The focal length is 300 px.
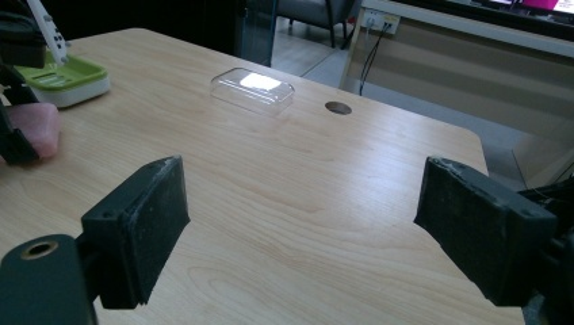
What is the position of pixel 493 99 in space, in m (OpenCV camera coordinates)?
(0.867, -0.262, 1.223)

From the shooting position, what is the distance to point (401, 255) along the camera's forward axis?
281mm

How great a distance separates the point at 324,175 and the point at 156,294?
220mm

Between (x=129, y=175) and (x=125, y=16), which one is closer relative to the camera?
(x=129, y=175)

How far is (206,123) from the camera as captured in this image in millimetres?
422

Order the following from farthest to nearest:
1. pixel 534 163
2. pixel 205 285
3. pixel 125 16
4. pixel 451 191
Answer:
pixel 534 163, pixel 125 16, pixel 205 285, pixel 451 191

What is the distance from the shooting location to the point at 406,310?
0.236 metres

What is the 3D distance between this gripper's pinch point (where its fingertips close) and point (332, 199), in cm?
22.4

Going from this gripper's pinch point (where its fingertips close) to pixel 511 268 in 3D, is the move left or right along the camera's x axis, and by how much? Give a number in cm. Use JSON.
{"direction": "right", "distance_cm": 4.4}

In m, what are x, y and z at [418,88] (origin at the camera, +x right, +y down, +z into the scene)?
(0.590, -0.327, 1.306)

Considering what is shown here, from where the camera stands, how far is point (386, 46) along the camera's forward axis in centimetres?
126.8

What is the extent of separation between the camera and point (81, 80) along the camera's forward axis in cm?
39.8

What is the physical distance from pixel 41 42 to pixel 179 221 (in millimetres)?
294

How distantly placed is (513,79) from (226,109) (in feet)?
4.078

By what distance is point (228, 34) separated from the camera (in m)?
1.424

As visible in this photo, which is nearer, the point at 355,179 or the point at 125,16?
the point at 355,179

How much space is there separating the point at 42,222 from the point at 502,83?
4.849 feet

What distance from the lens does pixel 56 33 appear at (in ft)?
0.907

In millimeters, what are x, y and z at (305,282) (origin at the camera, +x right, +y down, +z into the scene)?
(16, 100, 245)

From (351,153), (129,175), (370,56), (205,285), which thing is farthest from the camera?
(370,56)

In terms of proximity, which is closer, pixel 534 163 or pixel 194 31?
pixel 194 31

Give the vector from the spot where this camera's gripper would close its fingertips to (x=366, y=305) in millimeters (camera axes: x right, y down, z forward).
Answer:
(55, 109, 123)

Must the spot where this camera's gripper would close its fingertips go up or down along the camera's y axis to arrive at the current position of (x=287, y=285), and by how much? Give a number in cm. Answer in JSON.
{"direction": "down", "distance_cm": 9.4}

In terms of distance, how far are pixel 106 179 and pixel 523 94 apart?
146.8 centimetres

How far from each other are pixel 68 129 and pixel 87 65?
0.419ft

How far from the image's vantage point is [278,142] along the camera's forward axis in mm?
405

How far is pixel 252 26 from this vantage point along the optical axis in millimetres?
1590
